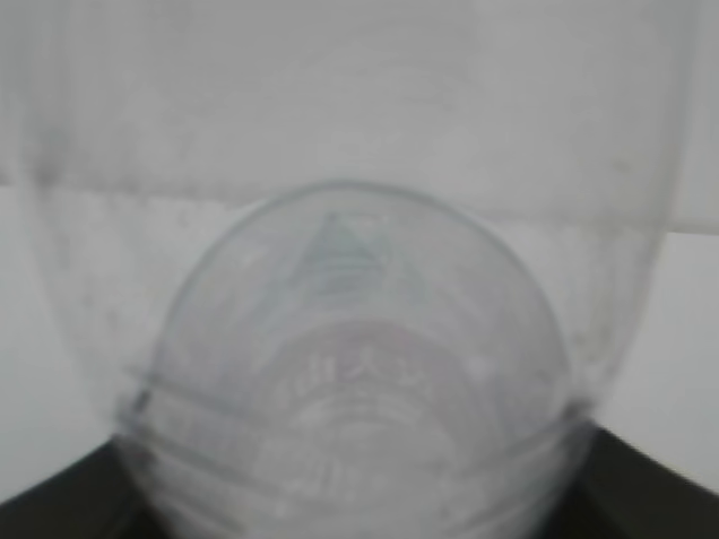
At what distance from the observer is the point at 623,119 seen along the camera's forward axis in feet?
1.289

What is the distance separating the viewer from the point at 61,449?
28.4 cm

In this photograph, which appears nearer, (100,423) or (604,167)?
(100,423)

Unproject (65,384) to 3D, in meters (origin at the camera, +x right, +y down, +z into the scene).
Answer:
(-0.164, 0.064, 0.314)

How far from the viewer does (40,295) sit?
1.215 feet

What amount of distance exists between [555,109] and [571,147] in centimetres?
3.2

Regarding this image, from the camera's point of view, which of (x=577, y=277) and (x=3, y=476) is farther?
(x=577, y=277)

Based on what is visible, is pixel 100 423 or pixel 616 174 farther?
pixel 616 174

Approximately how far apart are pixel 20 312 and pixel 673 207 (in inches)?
18.38

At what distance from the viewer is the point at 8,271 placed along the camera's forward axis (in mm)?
388

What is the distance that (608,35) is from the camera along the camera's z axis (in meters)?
0.365

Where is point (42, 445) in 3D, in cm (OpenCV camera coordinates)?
(-15.9, 8.8, 28.5)

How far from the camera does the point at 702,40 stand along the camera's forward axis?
1.146 feet

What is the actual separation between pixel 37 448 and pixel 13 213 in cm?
23.8

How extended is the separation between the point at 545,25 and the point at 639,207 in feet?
0.515

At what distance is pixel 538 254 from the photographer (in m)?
0.403

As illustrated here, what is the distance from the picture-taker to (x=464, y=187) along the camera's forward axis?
1.389 ft
